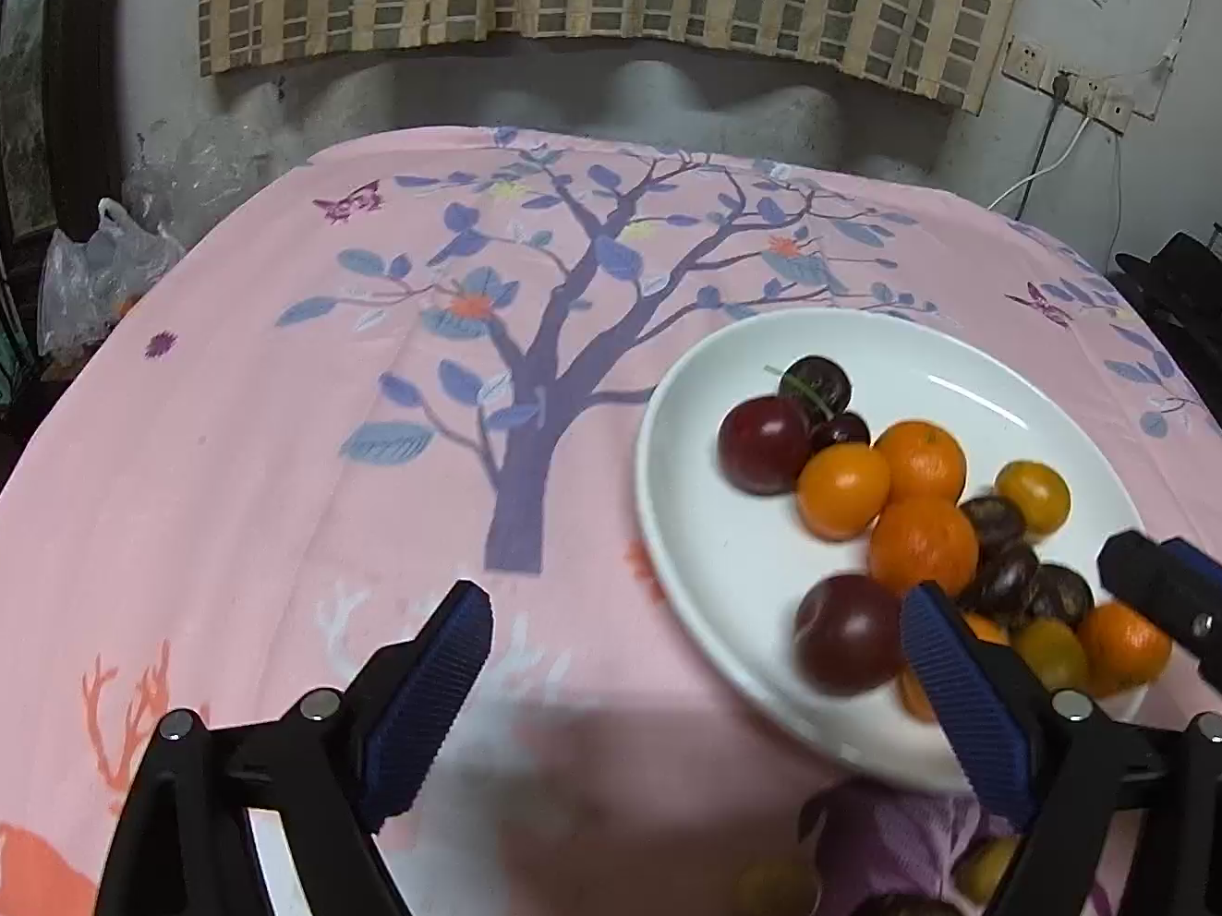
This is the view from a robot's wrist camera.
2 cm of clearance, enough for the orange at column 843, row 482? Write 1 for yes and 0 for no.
0
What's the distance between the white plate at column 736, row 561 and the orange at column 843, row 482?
5.1 cm
